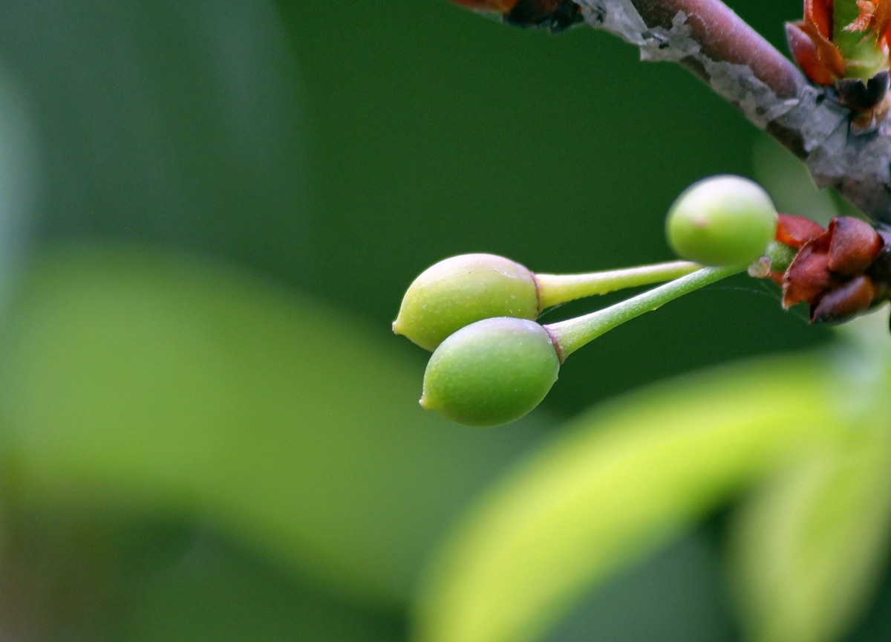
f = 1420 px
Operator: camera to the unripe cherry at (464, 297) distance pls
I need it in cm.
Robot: roughly 9.4 centimetres
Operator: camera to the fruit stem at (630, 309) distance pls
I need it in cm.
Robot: roughly 9.1 centimetres
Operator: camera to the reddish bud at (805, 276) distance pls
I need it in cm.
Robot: roughly 9.5 centimetres
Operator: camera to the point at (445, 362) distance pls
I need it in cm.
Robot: roughly 9.1 centimetres
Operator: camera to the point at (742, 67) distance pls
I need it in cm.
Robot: roughly 9.4 centimetres
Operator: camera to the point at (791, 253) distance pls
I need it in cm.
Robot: roughly 9.7 centimetres
